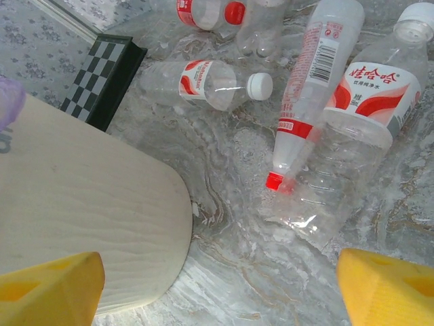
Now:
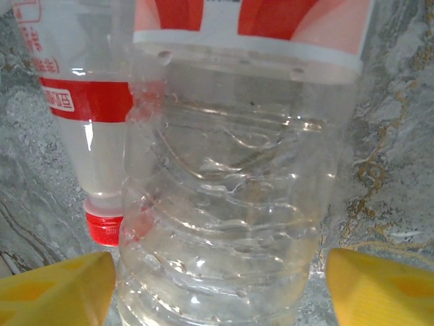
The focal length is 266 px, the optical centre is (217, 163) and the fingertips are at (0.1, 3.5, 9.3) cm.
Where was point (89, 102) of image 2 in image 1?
[297, 128]
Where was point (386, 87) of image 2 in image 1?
[419, 153]
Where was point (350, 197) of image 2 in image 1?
[396, 197]
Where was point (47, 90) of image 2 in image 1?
[284, 122]
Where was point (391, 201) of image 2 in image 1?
[417, 202]
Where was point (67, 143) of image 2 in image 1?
[279, 142]
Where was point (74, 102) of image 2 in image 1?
[293, 127]
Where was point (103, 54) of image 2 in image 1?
[309, 114]
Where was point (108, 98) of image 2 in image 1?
[304, 128]
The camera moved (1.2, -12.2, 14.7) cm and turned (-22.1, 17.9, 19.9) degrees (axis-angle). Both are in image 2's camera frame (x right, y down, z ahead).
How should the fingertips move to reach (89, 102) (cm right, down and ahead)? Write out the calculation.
Match in image 1: (297, 128)
Lens distortion: small
Corrected for the turn = (297, 128) rotated by (22.1, -17.9, -19.9) degrees = (180, 2)
Parallax in y = 2 − 102 = -100 px
Pixels from centre = 2 − 163 = -161 px
Depth = (focal length × move down − pixels from centre × move ahead) ÷ parallax = (266 × (-12.2) − (-161) × 14.7) ÷ (-100) = (-3245.2 − (-2366.7)) ÷ (-100) = -878.5 ÷ (-100) = 8.8 cm
Right of the camera = (x − centre x) × depth ÷ focal length = (89 − 217) × 8.8 ÷ 266 = -4.2 cm
Down from the camera = (y − centre y) × depth ÷ focal length = (102 − 163) × 8.8 ÷ 266 = -2.0 cm
From the fingertips = (right, down, depth) − fingertips = (-4.2, -2.0, 8.8) − (0.1, 3.5, 9.3) = (-4.3, -5.5, -0.5) cm
Would the fingertips close on that exact spot? no
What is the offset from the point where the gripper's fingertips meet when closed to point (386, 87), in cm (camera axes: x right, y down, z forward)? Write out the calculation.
Match in image 1: (419, 153)
Lens distortion: small
Corrected for the turn = (419, 153) rotated by (22.1, -17.9, -19.9) degrees = (296, 0)
Parallax in x = 296 − 386 = -90 px
Pixels from centre = 296 − 217 = 79 px
Depth = (focal length × move right − pixels from centre × move ahead) ÷ parallax = (266 × 1.2 − 79 × 14.7) ÷ (-90) = (319.2 − 1161.3) ÷ (-90) = -842.1 ÷ (-90) = 9.4 cm
Right of the camera = (x − centre x) × depth ÷ focal length = (386 − 217) × 9.4 ÷ 266 = 6.0 cm
Down from the camera = (y − centre y) × depth ÷ focal length = (87 − 163) × 9.4 ÷ 266 = -2.7 cm
From the fingertips = (right, down, depth) − fingertips = (6.0, -2.7, 9.4) − (0.1, 3.5, 9.3) = (5.9, -6.2, 0.1) cm
Would the fingertips close on that exact spot? no
